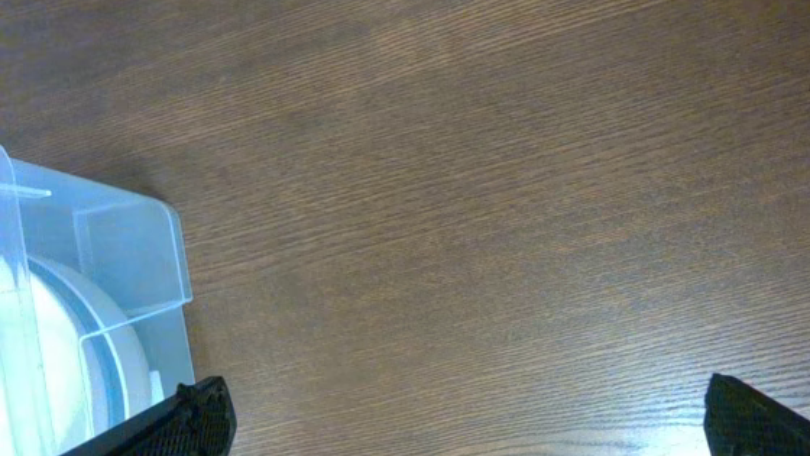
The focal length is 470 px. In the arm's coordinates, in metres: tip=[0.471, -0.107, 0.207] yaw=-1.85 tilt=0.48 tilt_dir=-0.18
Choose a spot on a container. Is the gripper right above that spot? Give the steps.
Container: at (94, 267)
Where the gripper would land: (476, 300)
Gap right in the image ≈ -0.268 m
Gap up in the image ≈ 0.019 m
Image right, in the arm's axes = (cos(yaw), sin(yaw)) = (cos(-1.85), sin(-1.85)) = (-0.276, -0.961)
Image up, in the arm's axes = (-sin(yaw), cos(yaw)) = (0.961, -0.276)
Move = gap right × image right + gap up × image up = -0.268 × (-0.276, -0.961) + 0.019 × (0.961, -0.276) = (0.092, 0.252) m
Goal = tip + move = (0.471, -0.107) + (0.092, 0.252) = (0.563, 0.145) m
Length of the move = √(0.092² + 0.252²) = 0.268 m
Lined up (within 0.02 m)? 0.268 ≥ 0.02, so no
